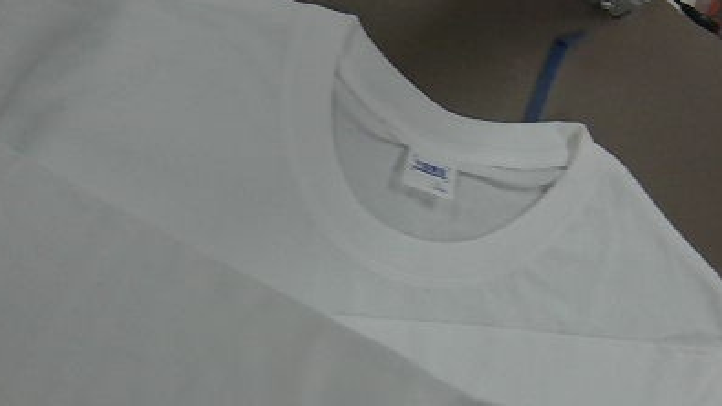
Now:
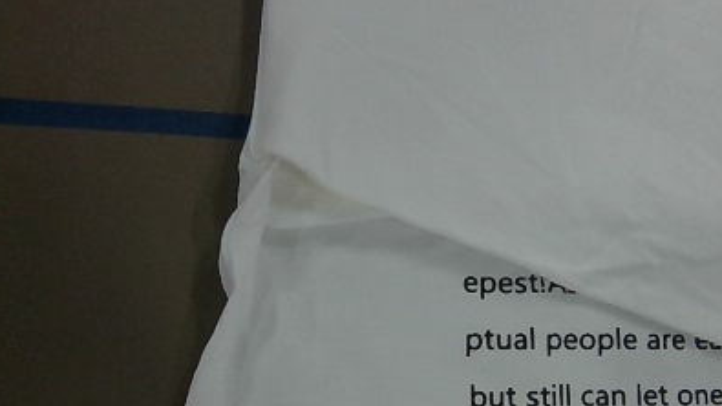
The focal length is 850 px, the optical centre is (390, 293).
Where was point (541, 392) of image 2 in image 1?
out of view
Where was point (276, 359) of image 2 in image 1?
out of view
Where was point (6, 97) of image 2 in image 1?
out of view
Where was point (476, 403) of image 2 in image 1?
out of view
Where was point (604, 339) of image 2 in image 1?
out of view
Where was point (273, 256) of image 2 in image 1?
out of view
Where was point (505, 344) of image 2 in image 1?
out of view
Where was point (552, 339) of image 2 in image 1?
out of view
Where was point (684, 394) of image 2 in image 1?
out of view
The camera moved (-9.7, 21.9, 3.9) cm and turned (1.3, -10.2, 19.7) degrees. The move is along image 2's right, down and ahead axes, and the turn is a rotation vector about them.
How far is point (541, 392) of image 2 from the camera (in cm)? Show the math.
Same point in image 1: out of view, so can't triangulate
Depth ≈ 33.3 cm
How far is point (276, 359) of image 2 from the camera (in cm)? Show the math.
Same point in image 1: out of view, so can't triangulate
Depth ≈ 31.4 cm
